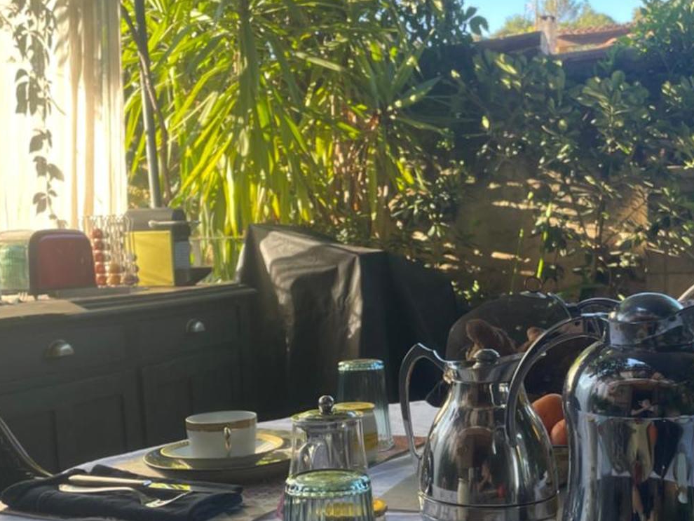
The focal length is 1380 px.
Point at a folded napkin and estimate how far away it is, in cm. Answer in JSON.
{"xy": [121, 502], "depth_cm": 138.6}
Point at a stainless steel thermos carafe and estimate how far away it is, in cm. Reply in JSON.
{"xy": [647, 453], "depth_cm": 107.4}
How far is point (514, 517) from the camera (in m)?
1.232
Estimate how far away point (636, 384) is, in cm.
107.9
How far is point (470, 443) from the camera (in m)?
1.232
